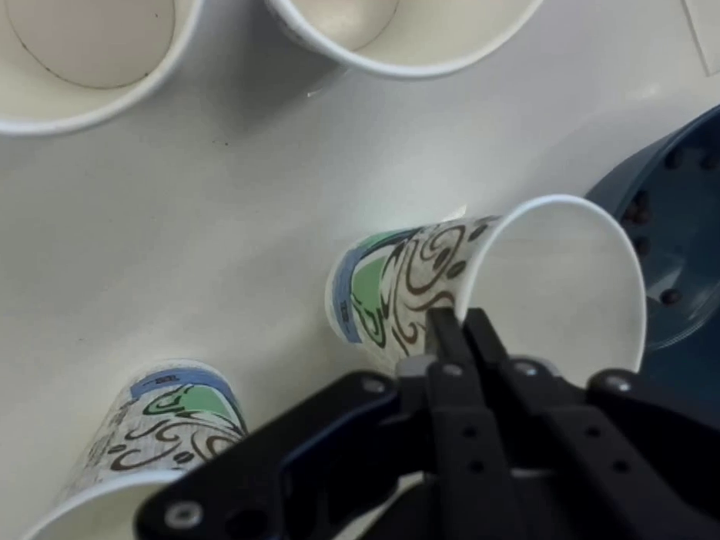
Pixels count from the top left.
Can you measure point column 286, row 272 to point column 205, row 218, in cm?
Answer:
4.6 centimetres
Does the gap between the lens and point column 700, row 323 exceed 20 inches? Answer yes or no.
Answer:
no
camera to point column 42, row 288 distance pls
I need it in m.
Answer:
0.251 metres
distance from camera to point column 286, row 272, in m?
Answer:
0.276 metres
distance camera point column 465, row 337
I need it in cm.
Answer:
14.8 centimetres
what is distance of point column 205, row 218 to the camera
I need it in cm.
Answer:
25.9 centimetres
